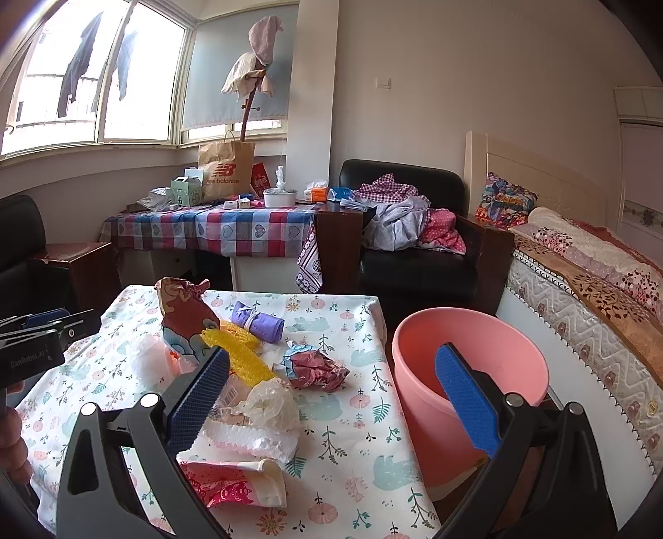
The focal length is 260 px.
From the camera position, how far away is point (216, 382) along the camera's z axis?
9.1 centimetres

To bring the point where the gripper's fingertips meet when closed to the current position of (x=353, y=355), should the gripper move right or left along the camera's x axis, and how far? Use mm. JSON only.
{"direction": "right", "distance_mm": 26}

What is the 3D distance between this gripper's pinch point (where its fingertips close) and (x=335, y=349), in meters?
0.23

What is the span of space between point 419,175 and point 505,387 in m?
1.39

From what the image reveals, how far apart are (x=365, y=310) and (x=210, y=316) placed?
24.8 cm

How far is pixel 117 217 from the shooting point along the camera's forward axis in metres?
1.06

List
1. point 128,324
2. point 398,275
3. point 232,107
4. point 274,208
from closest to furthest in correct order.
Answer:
point 128,324
point 398,275
point 274,208
point 232,107

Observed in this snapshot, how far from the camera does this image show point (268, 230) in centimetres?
105.9

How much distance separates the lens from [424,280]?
103.8 centimetres

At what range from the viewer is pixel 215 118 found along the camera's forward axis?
1.53 metres

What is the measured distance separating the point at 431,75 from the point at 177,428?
6.720 feet

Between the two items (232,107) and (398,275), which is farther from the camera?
(232,107)

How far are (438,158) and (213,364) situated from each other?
180.8 centimetres

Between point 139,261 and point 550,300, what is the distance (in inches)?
79.11

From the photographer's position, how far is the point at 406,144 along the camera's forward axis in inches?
59.09

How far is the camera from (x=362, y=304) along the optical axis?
44.6 centimetres

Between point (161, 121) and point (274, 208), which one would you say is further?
point (161, 121)

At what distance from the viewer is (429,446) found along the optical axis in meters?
0.24

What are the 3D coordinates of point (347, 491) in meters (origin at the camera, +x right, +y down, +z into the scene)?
(0.012, 0.182, 0.155)

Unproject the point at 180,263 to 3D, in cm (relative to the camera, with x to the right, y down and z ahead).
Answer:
(-99.6, -6.3, 144.6)

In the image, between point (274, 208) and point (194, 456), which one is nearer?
point (194, 456)

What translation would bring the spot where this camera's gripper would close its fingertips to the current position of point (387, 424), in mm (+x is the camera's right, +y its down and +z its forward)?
(53, 114, 89)

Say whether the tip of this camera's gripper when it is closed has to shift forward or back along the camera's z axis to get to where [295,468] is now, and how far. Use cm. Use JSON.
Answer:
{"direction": "forward", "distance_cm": 4.7}

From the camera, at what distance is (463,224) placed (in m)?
1.17

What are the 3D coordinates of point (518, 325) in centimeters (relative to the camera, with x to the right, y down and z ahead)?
(85.4, 23.8, 93.0)

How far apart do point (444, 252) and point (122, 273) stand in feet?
6.10

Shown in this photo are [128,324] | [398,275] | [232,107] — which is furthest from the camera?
[232,107]
